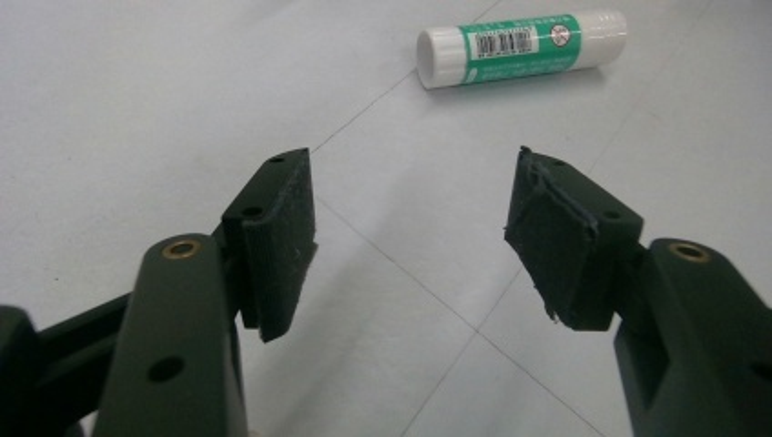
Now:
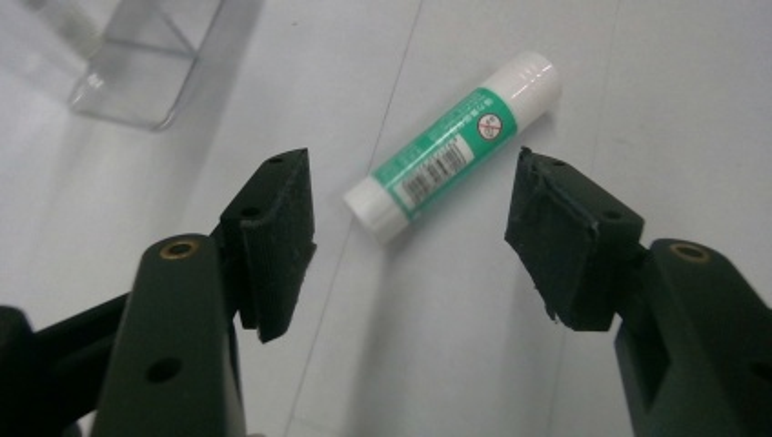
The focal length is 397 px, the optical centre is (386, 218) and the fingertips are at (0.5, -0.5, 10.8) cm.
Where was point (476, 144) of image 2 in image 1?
[544, 43]
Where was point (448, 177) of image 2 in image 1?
[512, 52]
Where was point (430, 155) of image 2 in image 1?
[506, 28]
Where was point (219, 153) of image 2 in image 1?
out of view
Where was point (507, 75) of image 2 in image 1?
[589, 14]
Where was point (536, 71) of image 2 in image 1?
[612, 20]
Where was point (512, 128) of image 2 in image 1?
[575, 50]
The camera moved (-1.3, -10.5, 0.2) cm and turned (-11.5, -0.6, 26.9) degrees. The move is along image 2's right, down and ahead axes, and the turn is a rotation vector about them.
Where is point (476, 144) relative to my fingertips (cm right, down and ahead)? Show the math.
Match in image 1: (544, 43)
Lens distortion: small
Corrected for the turn = (544, 43) rotated by (11.5, 0.6, -26.9) degrees = (441, -126)
Disparity in y = -126 - 144 = -270 px
Pixels from centre = -126 - 218 = -344 px
Depth = (focal length * move down - pixels from centre * move ahead) / disparity = (397 * (-10.5) - (-344) * 0.2) / (-270) = (-4168.5 - (-68.8)) / (-270) = -4099.7 / (-270) = 15.2 cm
Right of the camera = (x - centre x) * depth / focal length = (476 - 386) * 15.2 / 397 = 3.4 cm
Down from the camera = (y - centre y) * depth / focal length = (144 - 218) * 15.2 / 397 = -2.8 cm
From the fingertips = (right, down, depth) - fingertips = (3.4, -2.8, 15.2) - (0.5, -0.5, 10.8) = (2.9, -2.3, 4.4) cm
Would the fingertips close on that exact spot? no
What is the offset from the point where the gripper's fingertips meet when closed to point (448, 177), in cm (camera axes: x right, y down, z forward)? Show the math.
Match in image 1: (512, 52)
Lens distortion: small
Corrected for the turn = (512, 52) rotated by (11.5, 0.6, -26.9) degrees = (412, -97)
Disparity in y = -97 - 177 = -274 px
Pixels from centre = -97 - 218 = -315 px
Depth = (focal length * move down - pixels from centre * move ahead) / disparity = (397 * (-10.5) - (-315) * 0.2) / (-274) = (-4168.5 - (-63)) / (-274) = -4105.5 / (-274) = 15.0 cm
Right of the camera = (x - centre x) * depth / focal length = (448 - 386) * 15.0 / 397 = 2.3 cm
Down from the camera = (y - centre y) * depth / focal length = (177 - 218) * 15.0 / 397 = -1.5 cm
From the fingertips = (right, down, depth) - fingertips = (2.3, -1.5, 15.0) - (0.5, -0.5, 10.8) = (1.8, -1.0, 4.2) cm
Would the fingertips close on that exact spot? no
